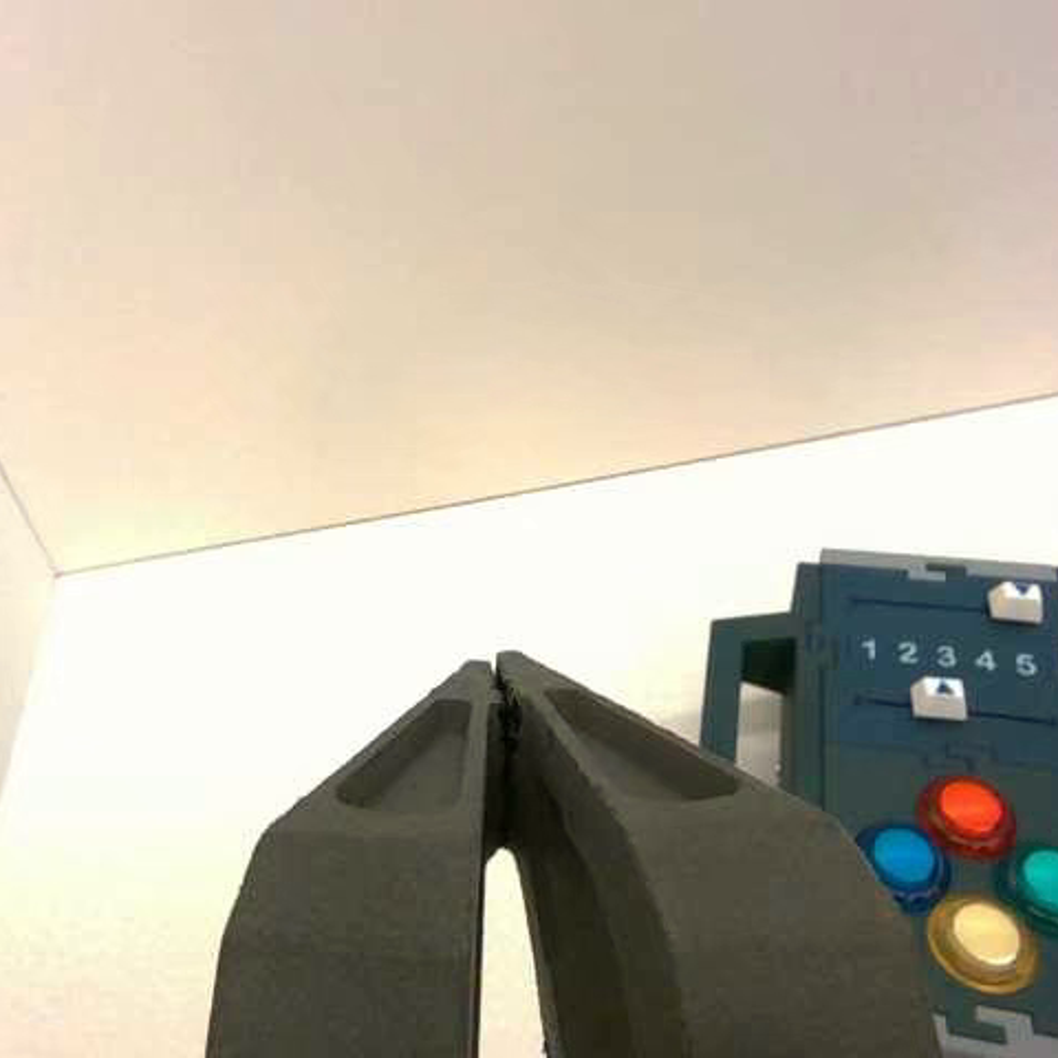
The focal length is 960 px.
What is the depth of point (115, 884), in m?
0.480
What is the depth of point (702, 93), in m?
0.482
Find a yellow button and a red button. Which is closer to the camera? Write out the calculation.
Yellow button: at (981, 946), depth ≈ 30.9 cm
Red button: at (962, 810), depth ≈ 34.3 cm
Depths: 30.9 < 34.3
Answer: yellow button
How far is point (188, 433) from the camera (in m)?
0.586
